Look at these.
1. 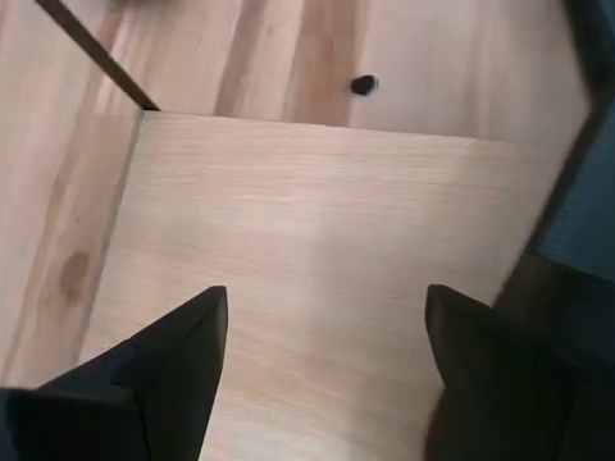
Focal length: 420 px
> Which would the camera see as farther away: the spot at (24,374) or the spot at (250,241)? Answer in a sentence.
The spot at (24,374) is farther.
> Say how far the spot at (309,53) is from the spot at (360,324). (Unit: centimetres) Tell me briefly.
~17.7 centimetres
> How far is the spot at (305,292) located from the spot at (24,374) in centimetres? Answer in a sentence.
It's about 18.9 centimetres.
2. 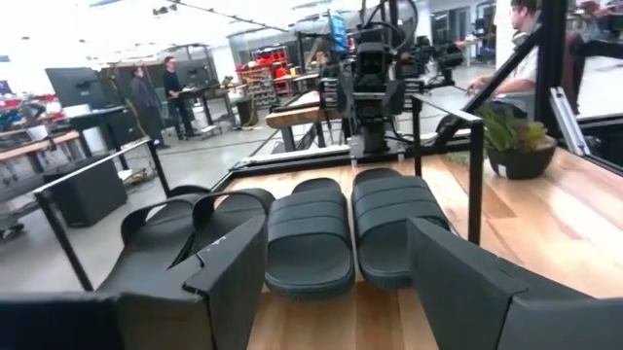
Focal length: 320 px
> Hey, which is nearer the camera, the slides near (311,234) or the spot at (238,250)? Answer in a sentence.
The spot at (238,250) is the nearer one.
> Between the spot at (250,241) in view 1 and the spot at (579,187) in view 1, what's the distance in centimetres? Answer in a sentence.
It's about 13.5 centimetres.
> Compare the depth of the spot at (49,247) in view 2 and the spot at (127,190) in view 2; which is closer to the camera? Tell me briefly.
the spot at (49,247) in view 2
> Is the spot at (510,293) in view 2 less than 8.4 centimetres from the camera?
Yes.
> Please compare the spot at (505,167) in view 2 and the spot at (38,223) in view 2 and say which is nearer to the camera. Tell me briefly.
Closer: the spot at (505,167) in view 2
